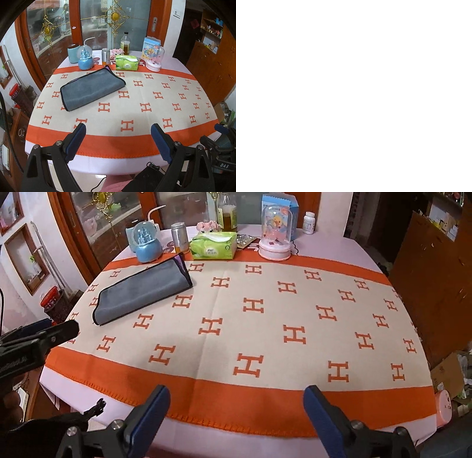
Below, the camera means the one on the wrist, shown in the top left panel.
the silver can near (105, 57)-the grey towel near (92, 88) closer to camera	the grey towel
the silver can near (105, 57) to the grey towel near (92, 88) dist	23.8 cm
distance camera to the green tissue pack near (127, 62)	49.5 cm
closer: the spot at pixel (170, 68) or the blue snow globe near (86, 59)	the blue snow globe near (86, 59)
the orange-and-cream tablecloth near (132, 94) camera range	41.6 cm
depth reading for the oil bottle near (125, 43)	59.6 cm
